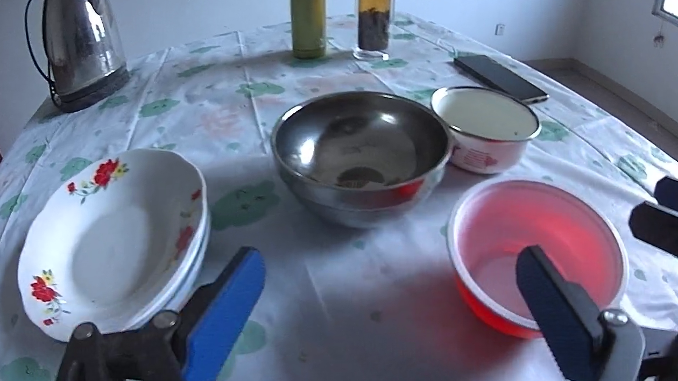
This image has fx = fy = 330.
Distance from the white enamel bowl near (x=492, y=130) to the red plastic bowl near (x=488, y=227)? around 0.154 m
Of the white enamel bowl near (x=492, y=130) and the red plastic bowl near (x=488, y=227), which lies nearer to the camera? the red plastic bowl
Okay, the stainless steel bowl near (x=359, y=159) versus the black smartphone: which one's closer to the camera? the stainless steel bowl
